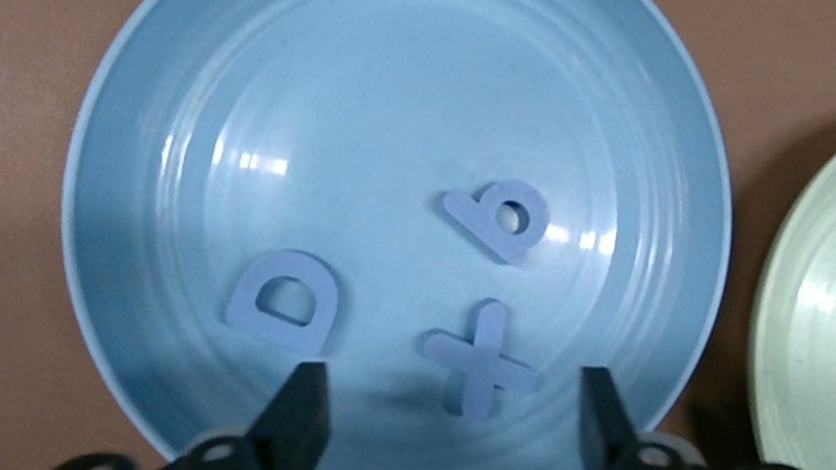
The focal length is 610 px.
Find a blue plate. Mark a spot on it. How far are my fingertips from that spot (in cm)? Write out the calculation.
Where the fingertips would meet: pixel (453, 408), depth: about 16.4 cm
Blue plate: pixel (159, 97), depth: about 18.2 cm
Ahead = object depth - fingertip depth = 18.2 - 16.4 = 1.8 cm
Right of the fingertips: about -9.0 cm
Down from the fingertips: about -8.7 cm
Total distance = sqrt(ahead^2 + right^2 + down^2) = sqrt(1.8^2 + (-9.0)^2 + (-8.7)^2) = 12.6 cm
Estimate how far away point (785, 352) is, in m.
0.22
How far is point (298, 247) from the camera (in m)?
0.19
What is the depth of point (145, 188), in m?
0.18
